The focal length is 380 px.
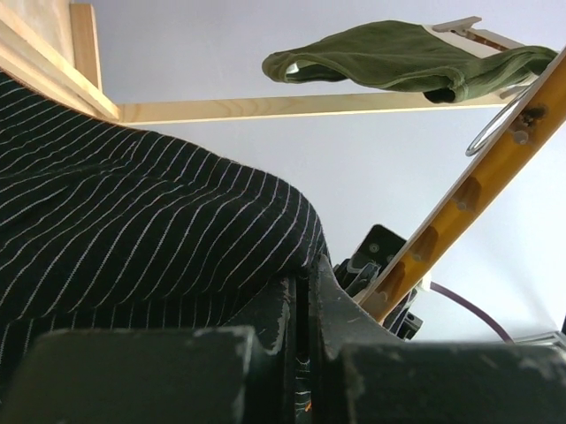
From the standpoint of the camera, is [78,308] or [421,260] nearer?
[78,308]

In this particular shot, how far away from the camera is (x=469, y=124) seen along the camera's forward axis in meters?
0.681

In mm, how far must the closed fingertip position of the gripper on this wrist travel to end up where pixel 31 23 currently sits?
385

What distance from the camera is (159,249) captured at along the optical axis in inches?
4.53

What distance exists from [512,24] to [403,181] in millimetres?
324

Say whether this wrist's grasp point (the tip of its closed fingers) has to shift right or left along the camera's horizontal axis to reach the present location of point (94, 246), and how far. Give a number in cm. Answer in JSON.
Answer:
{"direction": "left", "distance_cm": 6.3}

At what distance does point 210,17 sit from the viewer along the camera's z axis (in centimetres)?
57.3

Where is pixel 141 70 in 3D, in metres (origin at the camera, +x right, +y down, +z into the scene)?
(-0.211, -0.214, 0.585)

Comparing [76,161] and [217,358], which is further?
[76,161]

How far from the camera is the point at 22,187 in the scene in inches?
4.92

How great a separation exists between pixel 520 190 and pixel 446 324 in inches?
12.43

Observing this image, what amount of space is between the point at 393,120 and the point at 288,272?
60.6cm

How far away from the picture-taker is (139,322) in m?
0.115

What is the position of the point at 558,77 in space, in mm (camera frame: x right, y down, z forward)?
(74, -36, 97)

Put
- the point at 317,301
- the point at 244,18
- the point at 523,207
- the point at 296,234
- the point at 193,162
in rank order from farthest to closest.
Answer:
the point at 523,207, the point at 244,18, the point at 193,162, the point at 296,234, the point at 317,301

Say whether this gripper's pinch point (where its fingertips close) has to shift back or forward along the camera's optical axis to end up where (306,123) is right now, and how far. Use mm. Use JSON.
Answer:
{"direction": "forward", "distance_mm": 502}

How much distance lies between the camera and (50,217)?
12.1cm

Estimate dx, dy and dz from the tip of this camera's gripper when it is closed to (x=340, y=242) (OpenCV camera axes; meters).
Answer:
(0.103, 0.040, 0.590)

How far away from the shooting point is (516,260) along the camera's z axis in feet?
2.485

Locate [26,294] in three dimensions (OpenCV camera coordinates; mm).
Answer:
(-69, 22, 105)

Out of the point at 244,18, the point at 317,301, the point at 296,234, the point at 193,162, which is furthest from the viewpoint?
the point at 244,18

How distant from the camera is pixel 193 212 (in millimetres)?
119

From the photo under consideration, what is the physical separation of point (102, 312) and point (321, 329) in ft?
0.229

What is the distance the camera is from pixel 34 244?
4.43 inches

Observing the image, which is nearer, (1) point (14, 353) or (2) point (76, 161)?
(1) point (14, 353)

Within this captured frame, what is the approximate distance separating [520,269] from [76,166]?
0.859 metres

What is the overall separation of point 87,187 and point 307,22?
21.92 inches
